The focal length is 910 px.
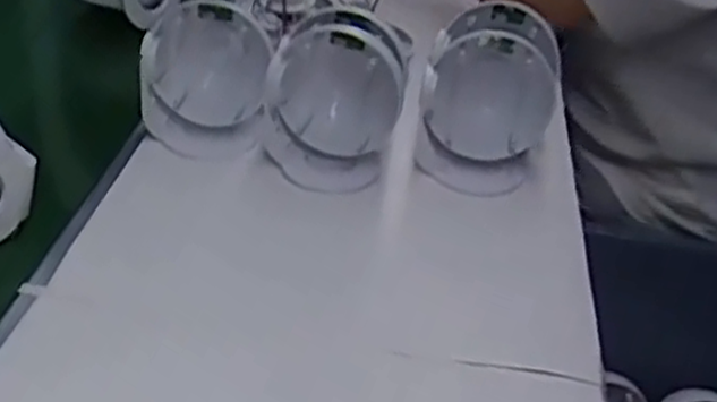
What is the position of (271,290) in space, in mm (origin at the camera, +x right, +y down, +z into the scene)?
(-67, 69, 693)

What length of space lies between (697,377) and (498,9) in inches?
20.80

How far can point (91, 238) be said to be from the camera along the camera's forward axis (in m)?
0.673

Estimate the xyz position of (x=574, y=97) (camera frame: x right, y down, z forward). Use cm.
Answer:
(23.8, -11.4, 100.9)

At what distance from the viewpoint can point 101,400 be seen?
67.0 cm

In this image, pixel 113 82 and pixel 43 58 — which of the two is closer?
pixel 113 82

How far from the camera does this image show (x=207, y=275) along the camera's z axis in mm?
684

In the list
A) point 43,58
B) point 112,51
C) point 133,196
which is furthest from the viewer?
point 43,58

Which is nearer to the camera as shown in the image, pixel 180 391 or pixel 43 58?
pixel 180 391

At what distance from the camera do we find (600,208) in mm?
1078

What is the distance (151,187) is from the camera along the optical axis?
0.719 meters

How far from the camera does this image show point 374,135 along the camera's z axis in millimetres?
742

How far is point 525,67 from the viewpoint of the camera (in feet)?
2.408

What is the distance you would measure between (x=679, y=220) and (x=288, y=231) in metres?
0.496

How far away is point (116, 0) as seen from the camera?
0.962 meters

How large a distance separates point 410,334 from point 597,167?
1.409 feet

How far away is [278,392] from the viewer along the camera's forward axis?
2.110 ft

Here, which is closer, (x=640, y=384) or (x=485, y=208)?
(x=485, y=208)

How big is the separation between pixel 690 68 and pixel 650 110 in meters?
0.064

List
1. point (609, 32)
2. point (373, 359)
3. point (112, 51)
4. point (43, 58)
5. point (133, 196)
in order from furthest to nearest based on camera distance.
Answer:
point (43, 58) > point (112, 51) > point (609, 32) > point (133, 196) > point (373, 359)

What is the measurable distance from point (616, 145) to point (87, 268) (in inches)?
24.32

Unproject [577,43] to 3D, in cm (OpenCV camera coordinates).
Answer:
(22.9, -16.5, 96.1)

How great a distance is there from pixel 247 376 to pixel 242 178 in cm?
17.7
